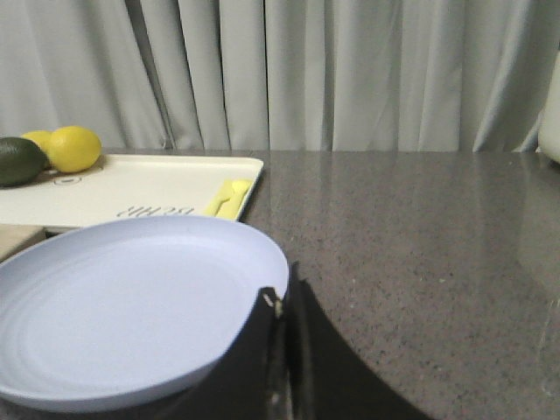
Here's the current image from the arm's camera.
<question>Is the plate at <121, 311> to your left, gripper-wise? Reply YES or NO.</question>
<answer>YES</answer>
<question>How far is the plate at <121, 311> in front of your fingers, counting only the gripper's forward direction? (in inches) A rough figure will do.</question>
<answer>7in</answer>
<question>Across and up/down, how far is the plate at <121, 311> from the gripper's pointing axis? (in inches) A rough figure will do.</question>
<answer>left 5in; down 5in</answer>
